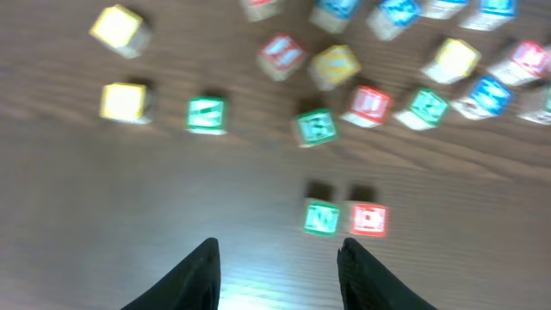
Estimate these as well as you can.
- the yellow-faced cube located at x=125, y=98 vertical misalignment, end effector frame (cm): up 0.7
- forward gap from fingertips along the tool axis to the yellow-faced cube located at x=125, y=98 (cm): 17.9
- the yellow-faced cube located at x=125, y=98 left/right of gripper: left
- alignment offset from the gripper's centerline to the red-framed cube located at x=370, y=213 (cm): right 8.9 / down 9.5
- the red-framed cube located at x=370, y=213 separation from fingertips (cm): 19.4
